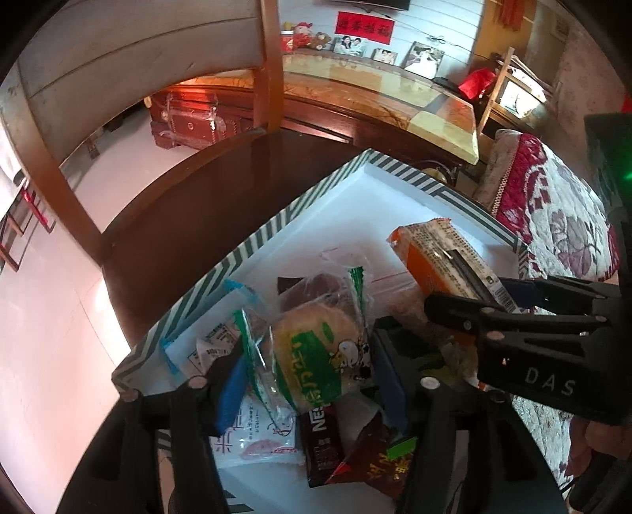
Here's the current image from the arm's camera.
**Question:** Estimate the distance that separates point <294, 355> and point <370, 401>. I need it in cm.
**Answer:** 7.5cm.

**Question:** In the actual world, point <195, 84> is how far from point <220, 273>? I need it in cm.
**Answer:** 90.9cm.

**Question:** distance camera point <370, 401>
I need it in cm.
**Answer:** 13.7cm.

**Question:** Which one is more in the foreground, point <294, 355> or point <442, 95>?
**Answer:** Point <294, 355>.

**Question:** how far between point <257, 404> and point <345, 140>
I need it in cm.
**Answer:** 60.3cm.

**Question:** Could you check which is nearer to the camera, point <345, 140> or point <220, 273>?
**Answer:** Point <220, 273>.

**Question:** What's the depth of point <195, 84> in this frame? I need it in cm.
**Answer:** 61.4cm.

